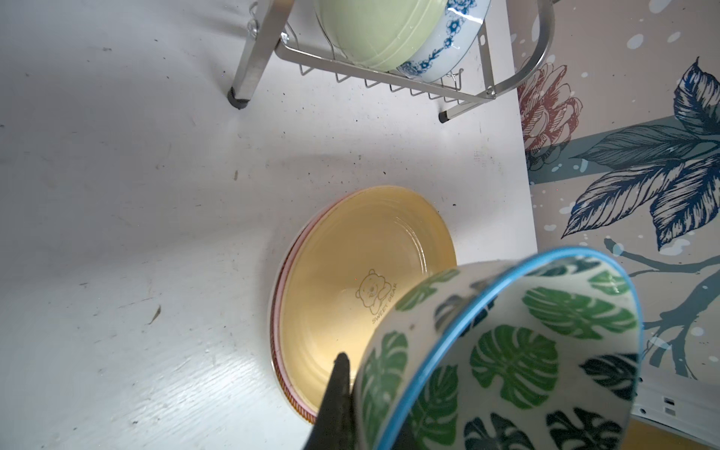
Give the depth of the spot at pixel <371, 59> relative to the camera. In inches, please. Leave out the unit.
7.7
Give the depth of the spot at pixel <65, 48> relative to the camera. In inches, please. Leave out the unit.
6.1
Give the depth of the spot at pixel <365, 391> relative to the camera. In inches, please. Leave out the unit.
2.7
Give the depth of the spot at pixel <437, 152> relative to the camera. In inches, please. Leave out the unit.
15.4
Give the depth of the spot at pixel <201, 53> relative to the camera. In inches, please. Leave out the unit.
7.9
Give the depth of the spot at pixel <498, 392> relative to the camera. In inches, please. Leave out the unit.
4.5
